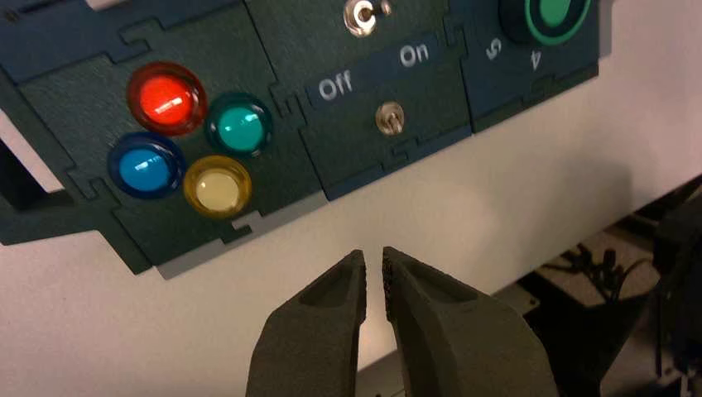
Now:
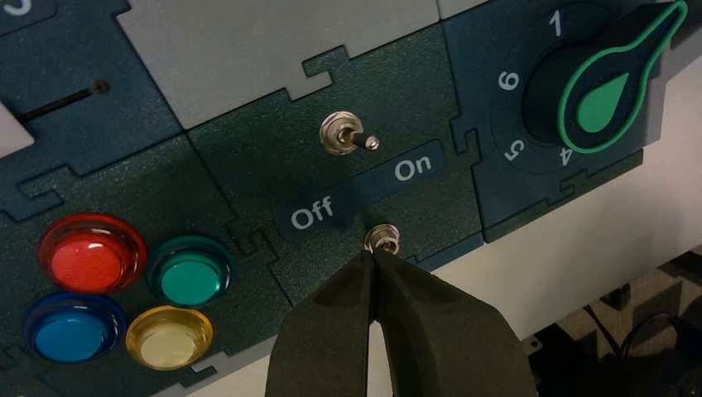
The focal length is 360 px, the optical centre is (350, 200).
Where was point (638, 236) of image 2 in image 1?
[609, 181]
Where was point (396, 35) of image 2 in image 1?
out of view
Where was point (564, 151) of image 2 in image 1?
[533, 54]
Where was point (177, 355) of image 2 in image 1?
[225, 200]
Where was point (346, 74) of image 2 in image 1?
out of view
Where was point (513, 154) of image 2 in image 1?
[493, 52]
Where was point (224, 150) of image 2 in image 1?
[272, 19]
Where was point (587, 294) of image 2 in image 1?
[567, 237]
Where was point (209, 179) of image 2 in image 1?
[258, 44]
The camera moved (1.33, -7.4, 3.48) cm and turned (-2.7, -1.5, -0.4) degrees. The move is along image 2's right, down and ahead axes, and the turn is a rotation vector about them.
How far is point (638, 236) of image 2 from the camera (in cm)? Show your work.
Same point in image 1: (609, 181)
Lens distortion: small
Without the rotation = (609, 181) rotated by (2.7, 1.5, 0.4) degrees = (625, 165)
Disparity in y = 165 - 236 = -71 px
Pixels from centre = 165 - 200 = -35 px
Depth = (focal length * move down - pixels from centre * move ahead) / disparity = (360 * (-7.4) - (-35) * 3.48) / (-71) = (-2664 - (-121.8)) / (-71) = -2542.2 / (-71) = 35.8 cm
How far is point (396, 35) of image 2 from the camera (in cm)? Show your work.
Same point in image 1: out of view, so can't triangulate
Estimated depth: about 12.9 cm
